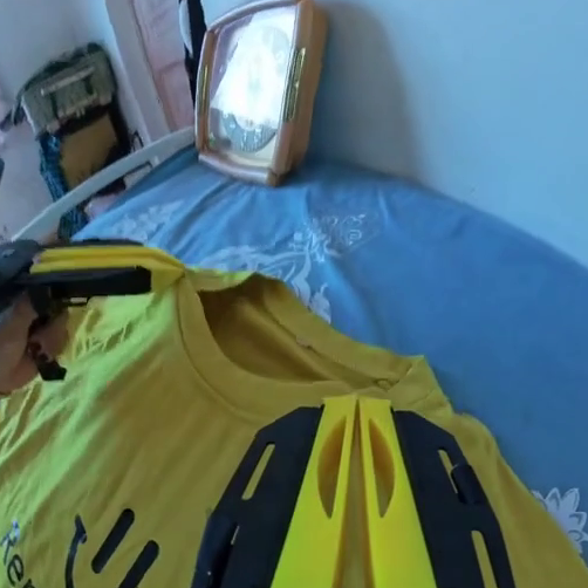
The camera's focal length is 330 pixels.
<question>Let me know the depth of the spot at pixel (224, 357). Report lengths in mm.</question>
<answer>350 mm</answer>
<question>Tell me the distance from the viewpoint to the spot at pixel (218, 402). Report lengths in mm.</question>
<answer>314 mm</answer>
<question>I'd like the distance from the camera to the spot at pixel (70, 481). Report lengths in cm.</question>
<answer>28.8 cm</answer>
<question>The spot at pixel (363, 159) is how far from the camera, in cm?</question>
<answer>69.2 cm</answer>
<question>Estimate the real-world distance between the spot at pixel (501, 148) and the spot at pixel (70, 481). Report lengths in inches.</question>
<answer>29.2 in</answer>
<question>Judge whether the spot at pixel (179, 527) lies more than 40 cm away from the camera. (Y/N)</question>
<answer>N</answer>
